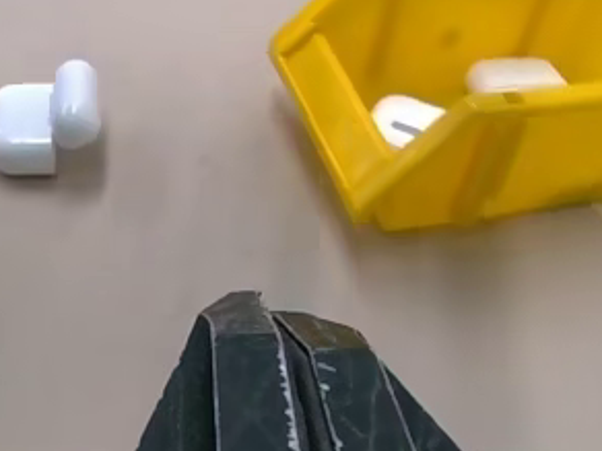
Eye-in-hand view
Query: Camera-to-open spare case at pixel (38,120) range?
A) 31.8 centimetres B) 15.6 centimetres
Result: A
Query: What's the distance to point (231,433) from the camera position?
A) 3.5 centimetres B) 6.4 centimetres
Result: B
Query: Roughly how much farther back than point (19,279) is point (99,141)?
A) 1.3 centimetres B) 0.6 centimetres C) 5.5 centimetres D) 2.7 centimetres
Result: C
Query: need distance the open spare case at pixel (38,120) to point (99,141)
A) 2.1 centimetres B) 3.2 centimetres
Result: B
Query: Given 18 centimetres, is point (506,180) nearer the camera than that?
A) No B) Yes
Result: A
Query: Point (182,103) is how far from the camera?
A) 36.8 centimetres B) 17.1 centimetres C) 7.9 centimetres
Result: A
